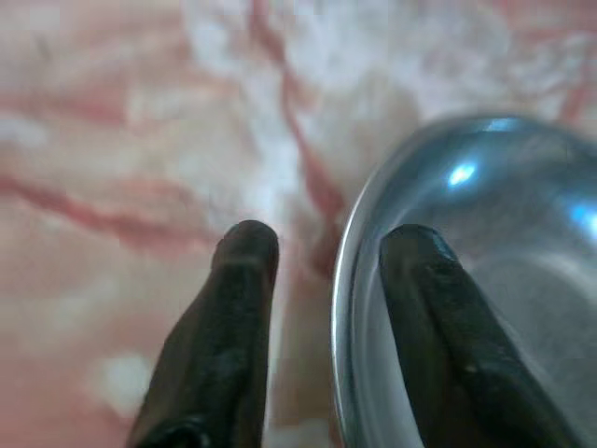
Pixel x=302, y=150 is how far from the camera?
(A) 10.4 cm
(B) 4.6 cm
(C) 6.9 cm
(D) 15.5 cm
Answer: D
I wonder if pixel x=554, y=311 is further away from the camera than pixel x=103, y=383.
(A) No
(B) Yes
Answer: B
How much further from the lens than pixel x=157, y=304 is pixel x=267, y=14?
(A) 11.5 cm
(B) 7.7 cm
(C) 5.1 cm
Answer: B
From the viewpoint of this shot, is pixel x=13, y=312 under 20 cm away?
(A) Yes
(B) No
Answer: A
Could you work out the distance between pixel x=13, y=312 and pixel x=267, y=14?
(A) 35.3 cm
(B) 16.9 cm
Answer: B
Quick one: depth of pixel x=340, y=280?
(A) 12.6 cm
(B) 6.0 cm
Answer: A
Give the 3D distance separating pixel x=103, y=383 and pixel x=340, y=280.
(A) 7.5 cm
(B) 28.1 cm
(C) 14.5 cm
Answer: A
